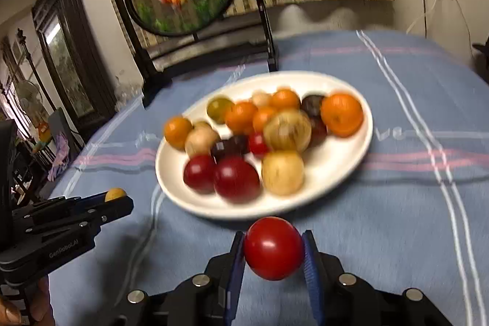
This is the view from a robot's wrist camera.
[request] Measured lengthwise in real life, which is shorter, the orange at <342, 113> or the red tomato at <273, 245>?
[reply] the red tomato
[request] which direction in depth does the orange at <342, 113> travel to get to the red tomato at <273, 245>: farther from the camera or closer to it?
[reply] closer
[request] Would the orange at <342, 113> need to be nudged right or left to be horizontally centred in the image?
[reply] left
[request] To be at the white plate at <329, 162>, must the red tomato at <273, 245> go farther from the camera or closer to it?
[reply] farther
[request] Is it left or right that the white plate at <329, 162> needs to move in order to be horizontally centred in the image?
[reply] left
[request] Which way in the image, up or down, should the robot move the red tomato at <273, 245> to put it at the orange at <342, 113>?
[reply] up
